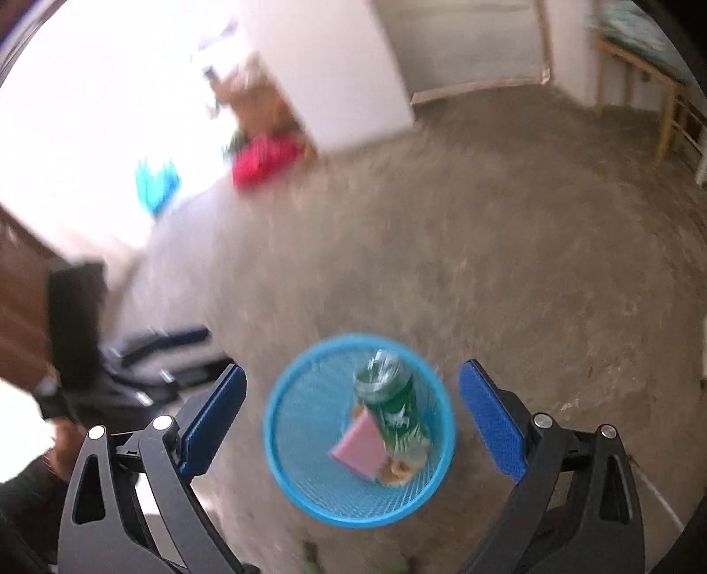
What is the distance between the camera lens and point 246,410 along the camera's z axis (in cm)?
61.9

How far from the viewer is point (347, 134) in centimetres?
93.6

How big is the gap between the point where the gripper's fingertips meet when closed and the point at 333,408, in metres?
0.36

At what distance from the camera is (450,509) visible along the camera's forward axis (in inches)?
14.15

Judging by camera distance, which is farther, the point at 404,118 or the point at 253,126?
the point at 253,126

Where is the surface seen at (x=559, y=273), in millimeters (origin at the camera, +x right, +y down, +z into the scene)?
(457, -39, 475)

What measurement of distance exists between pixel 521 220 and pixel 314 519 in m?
0.84

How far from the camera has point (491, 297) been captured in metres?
0.52

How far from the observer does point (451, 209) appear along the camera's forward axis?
0.66 m

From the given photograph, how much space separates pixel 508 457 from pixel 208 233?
4.139 feet

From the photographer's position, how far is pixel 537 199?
0.57m

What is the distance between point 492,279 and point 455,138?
0.55 meters

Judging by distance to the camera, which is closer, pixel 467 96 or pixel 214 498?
pixel 214 498

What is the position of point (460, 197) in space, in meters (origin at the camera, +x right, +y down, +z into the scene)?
(0.291, -0.254, 0.665)

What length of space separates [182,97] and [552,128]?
87.14 inches

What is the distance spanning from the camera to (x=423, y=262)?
624mm

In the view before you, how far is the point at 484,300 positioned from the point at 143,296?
1.50 metres

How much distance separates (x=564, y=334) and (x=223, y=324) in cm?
90.4

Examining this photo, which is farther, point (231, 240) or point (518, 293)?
point (231, 240)

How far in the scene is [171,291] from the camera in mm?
1016

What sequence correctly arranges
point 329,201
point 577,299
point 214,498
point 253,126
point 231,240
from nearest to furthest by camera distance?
point 577,299, point 214,498, point 329,201, point 231,240, point 253,126

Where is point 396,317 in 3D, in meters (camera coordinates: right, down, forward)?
(0.097, 0.056, 0.587)

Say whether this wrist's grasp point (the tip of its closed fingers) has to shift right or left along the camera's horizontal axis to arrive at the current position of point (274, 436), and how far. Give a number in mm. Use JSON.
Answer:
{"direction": "left", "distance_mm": 120}

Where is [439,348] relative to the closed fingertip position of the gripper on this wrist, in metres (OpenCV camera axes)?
(0.174, 0.077, 0.391)

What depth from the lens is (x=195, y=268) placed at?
1.00m

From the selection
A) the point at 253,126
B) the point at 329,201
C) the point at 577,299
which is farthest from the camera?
the point at 253,126

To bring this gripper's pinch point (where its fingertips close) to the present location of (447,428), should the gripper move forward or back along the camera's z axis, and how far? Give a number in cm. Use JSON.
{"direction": "forward", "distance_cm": 15.2}
